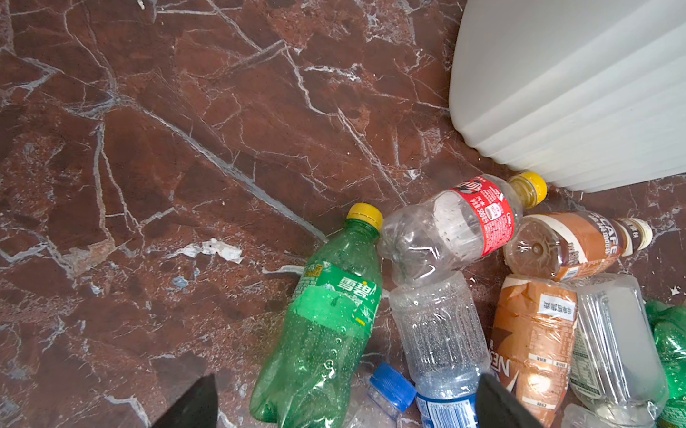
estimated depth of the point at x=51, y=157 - 24cm
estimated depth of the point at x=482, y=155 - 33cm
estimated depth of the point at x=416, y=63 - 34cm
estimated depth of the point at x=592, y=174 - 29cm
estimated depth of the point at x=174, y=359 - 24cm
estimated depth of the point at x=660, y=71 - 17cm
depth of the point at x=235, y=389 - 24cm
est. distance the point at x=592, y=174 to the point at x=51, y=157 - 45cm
